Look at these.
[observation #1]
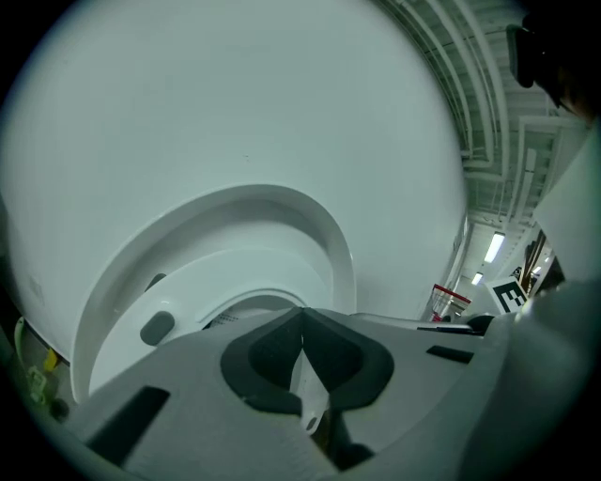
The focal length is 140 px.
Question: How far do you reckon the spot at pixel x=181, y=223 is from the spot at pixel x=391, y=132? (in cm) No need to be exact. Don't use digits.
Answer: fifty-one centimetres

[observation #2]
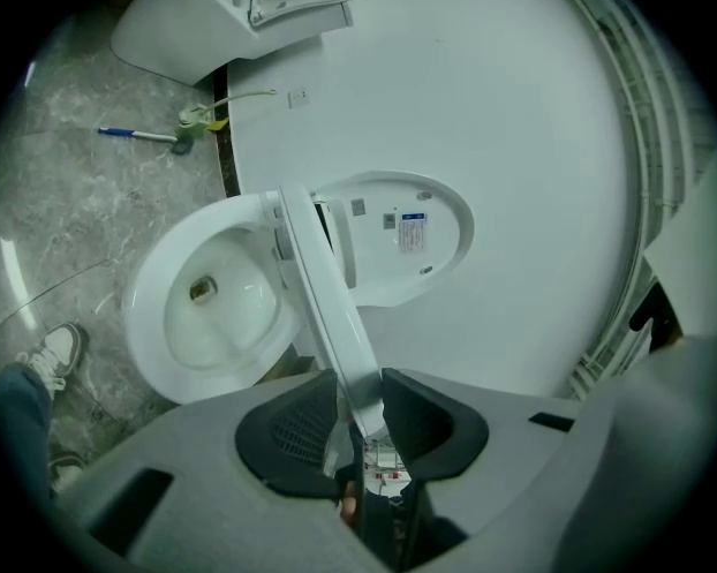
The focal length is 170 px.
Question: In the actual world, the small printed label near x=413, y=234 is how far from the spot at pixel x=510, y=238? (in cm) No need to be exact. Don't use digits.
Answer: forty-six centimetres

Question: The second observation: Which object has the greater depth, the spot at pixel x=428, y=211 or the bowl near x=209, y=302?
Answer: the spot at pixel x=428, y=211

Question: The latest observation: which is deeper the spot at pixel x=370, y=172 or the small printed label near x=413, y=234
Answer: the small printed label near x=413, y=234

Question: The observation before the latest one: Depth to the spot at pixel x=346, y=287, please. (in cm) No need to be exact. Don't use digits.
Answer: twenty-five centimetres

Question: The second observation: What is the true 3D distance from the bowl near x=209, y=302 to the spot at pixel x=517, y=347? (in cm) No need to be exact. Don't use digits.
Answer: one hundred fifty-two centimetres

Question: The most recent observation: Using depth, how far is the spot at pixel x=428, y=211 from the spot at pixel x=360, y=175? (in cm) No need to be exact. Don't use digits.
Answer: twenty-six centimetres

